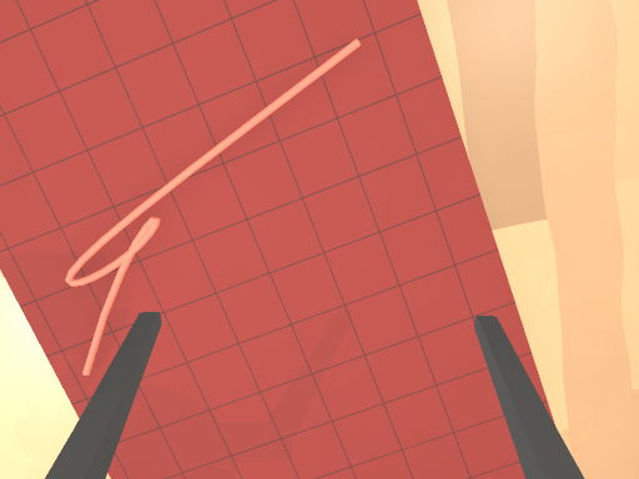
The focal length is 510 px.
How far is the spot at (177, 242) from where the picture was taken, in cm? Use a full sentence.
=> The camera sees the spot at (177, 242) at a depth of 27 cm.
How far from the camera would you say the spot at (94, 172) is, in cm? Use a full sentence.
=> The distance from the camera to the spot at (94, 172) is 26 cm.
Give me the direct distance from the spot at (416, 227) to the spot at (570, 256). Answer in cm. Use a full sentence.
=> The 3D distance between the spot at (416, 227) and the spot at (570, 256) comes to 8 cm.
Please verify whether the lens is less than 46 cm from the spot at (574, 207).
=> Yes.
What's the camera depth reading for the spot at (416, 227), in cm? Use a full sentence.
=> The photo places the spot at (416, 227) at a depth of 26 cm.
